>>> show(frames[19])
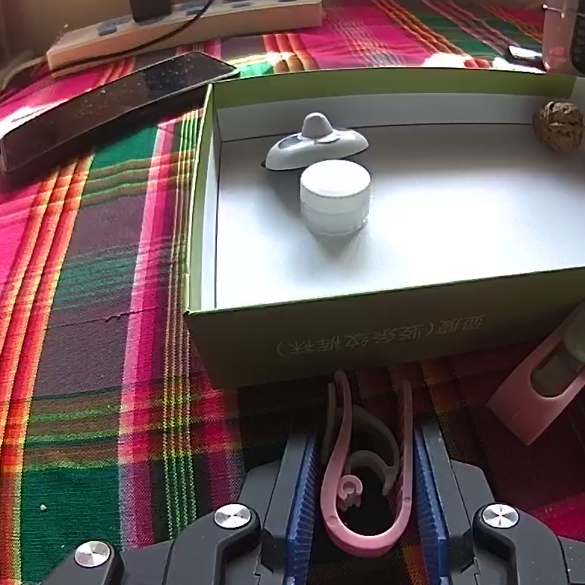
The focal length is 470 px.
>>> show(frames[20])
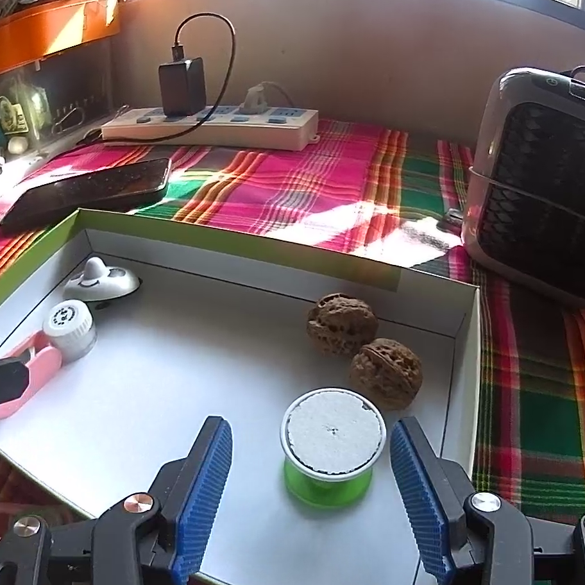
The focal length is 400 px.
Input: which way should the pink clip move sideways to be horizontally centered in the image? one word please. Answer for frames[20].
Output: right
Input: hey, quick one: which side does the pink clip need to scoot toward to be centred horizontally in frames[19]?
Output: left
